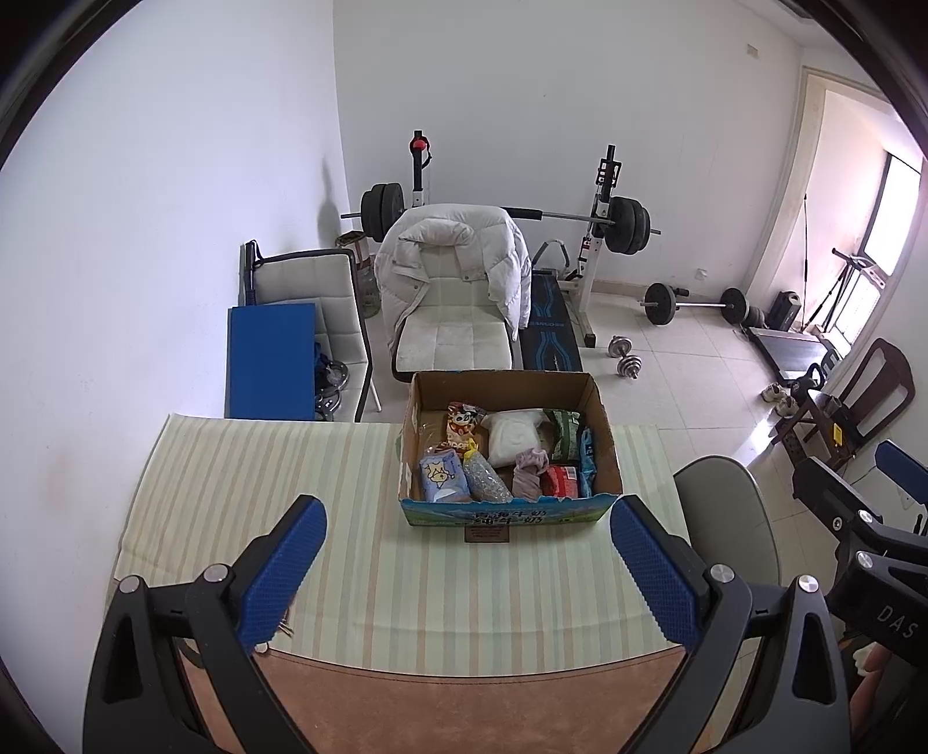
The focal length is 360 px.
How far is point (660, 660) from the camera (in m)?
0.386
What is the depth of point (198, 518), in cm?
52.3
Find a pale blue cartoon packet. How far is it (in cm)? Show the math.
Location: (439, 477)
Edge pixels: (421, 480), (464, 472)
Apparent size = sqrt((464 - 421)^2 + (480 - 472)^2) = 44 px
Real size ≈ 7.2 cm
Depth = focal length * real size / apparent size = 360 * 7.2 / 44 = 58.9 cm
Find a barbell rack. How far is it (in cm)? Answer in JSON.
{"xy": [604, 215], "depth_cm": 165.3}
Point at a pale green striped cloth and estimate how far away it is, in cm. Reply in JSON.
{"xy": [244, 499], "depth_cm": 56.6}
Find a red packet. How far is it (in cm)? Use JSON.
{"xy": [561, 480], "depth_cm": 57.0}
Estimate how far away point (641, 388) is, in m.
1.735
